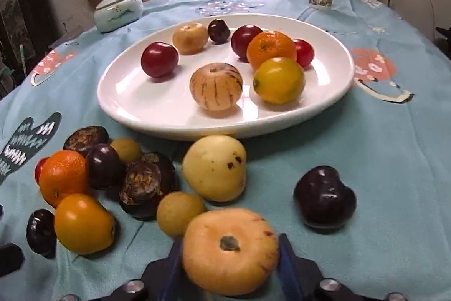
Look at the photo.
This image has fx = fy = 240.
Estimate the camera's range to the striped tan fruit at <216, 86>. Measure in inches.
6.3 in.
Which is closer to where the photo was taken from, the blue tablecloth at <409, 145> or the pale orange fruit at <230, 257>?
The pale orange fruit.
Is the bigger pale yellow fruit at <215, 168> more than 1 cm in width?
Yes.
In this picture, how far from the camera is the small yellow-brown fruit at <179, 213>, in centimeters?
12.2 cm.
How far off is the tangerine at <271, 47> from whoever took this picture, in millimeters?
178 mm.
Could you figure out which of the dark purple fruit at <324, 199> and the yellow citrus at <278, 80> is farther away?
The yellow citrus.
